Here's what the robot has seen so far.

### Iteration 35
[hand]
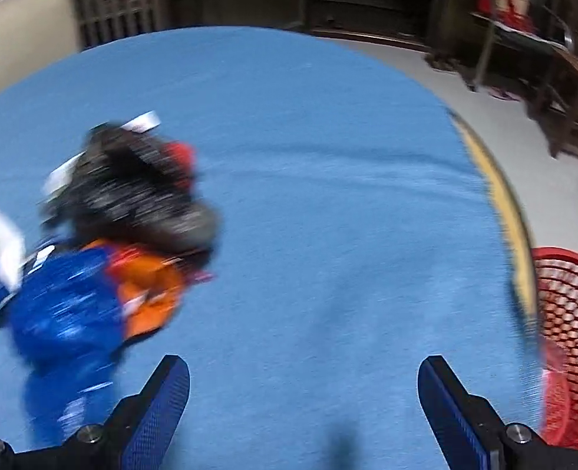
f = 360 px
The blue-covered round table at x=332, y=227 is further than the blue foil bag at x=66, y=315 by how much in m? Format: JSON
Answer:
{"value_m": 0.112}

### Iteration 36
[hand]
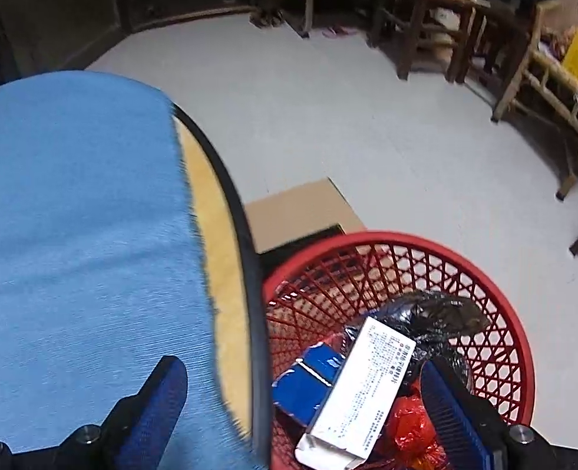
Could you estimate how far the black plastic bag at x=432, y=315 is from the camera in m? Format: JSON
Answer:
{"value_m": 0.279}
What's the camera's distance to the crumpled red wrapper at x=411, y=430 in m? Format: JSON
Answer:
{"value_m": 0.223}
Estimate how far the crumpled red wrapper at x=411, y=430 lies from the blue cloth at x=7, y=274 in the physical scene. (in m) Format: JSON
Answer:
{"value_m": 0.328}
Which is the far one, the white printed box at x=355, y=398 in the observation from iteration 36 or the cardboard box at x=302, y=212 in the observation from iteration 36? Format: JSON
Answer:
{"value": "cardboard box"}
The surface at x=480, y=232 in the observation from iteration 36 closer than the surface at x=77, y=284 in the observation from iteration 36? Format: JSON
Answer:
{"value": false}
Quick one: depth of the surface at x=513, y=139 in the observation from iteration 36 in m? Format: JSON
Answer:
{"value_m": 1.420}
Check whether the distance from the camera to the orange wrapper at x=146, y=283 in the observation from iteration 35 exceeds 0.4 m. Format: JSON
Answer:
{"value": false}
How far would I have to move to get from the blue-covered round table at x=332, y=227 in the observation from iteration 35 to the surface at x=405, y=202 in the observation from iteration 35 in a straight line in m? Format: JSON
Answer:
{"value_m": 0.069}
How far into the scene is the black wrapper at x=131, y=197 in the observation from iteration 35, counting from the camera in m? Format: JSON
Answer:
{"value_m": 0.211}
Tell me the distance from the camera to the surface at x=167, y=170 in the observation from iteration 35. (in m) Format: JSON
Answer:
{"value_m": 0.217}
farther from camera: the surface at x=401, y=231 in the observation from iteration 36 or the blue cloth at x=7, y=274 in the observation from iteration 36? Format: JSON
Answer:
{"value": "surface at x=401, y=231 in the observation from iteration 36"}
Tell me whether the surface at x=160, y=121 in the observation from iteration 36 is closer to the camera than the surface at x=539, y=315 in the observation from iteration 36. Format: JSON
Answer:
{"value": true}
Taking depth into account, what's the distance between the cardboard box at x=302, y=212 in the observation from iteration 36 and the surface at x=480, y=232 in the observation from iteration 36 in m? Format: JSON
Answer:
{"value_m": 0.846}
